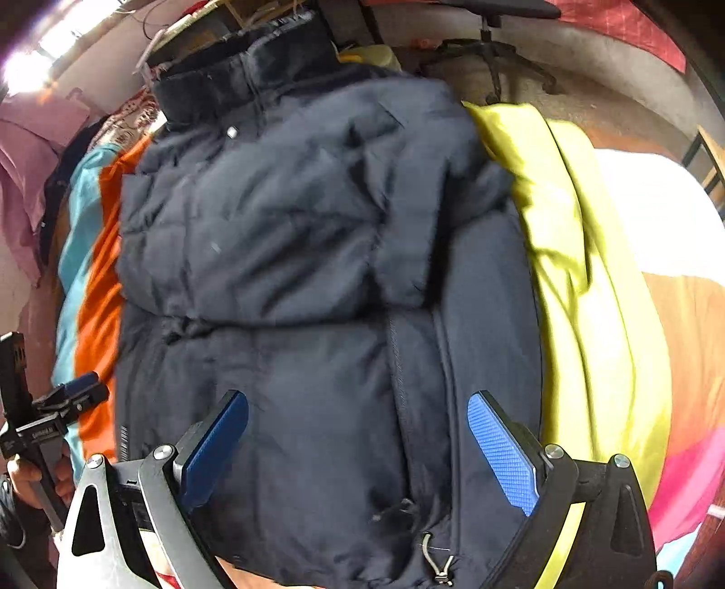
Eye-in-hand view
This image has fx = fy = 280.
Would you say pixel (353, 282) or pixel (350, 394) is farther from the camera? pixel (353, 282)
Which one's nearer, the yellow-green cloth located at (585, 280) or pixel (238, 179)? the yellow-green cloth located at (585, 280)
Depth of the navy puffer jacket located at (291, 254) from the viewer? 0.209 m
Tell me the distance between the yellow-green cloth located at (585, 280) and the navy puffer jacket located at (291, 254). 0.241 m
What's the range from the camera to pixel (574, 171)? 0.207 m
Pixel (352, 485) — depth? 0.155 m
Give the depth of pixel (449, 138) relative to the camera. 0.185 m
